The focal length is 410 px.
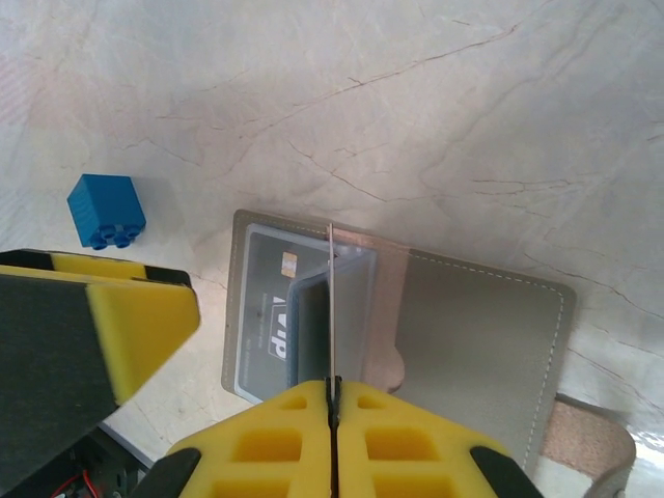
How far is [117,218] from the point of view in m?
0.27

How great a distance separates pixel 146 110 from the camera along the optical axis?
0.27 metres

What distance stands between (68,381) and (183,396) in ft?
0.58

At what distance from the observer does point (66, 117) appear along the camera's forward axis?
0.34 metres

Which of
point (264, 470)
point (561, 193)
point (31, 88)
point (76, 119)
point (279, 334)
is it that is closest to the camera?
point (264, 470)

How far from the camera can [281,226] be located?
207 millimetres

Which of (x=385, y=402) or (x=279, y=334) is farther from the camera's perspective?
(x=279, y=334)

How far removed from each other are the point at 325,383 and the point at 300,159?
131 mm

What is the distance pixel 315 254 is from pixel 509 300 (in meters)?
0.09

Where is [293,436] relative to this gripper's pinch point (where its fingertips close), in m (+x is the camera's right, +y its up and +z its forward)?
(-0.007, 0.003, -0.023)

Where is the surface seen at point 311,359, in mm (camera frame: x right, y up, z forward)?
(-5, -35, 130)

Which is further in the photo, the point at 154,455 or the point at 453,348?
the point at 154,455

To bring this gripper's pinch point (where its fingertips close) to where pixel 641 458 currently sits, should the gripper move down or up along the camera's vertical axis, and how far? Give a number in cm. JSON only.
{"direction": "down", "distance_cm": 2.9}

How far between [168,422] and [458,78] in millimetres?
281

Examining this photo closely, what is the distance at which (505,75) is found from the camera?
5.47 inches

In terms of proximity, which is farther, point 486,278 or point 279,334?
point 279,334

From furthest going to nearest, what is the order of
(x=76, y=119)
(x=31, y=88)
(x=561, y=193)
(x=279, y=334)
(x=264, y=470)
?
(x=31, y=88)
(x=76, y=119)
(x=279, y=334)
(x=561, y=193)
(x=264, y=470)

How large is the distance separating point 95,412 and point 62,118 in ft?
1.06

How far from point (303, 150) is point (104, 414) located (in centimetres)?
13.4

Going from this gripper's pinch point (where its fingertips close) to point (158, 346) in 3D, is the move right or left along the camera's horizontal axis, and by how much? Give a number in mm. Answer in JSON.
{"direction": "left", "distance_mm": 54}

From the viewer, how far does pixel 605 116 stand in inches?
4.87

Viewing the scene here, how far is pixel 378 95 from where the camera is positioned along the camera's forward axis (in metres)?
0.17

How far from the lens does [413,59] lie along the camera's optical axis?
0.518ft

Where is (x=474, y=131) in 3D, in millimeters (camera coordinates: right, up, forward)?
(53, 43, 147)

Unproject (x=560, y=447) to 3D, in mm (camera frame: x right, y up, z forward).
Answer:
(79, -67, 137)

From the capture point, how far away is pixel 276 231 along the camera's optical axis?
0.682 ft

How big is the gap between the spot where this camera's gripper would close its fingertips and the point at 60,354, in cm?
7.4
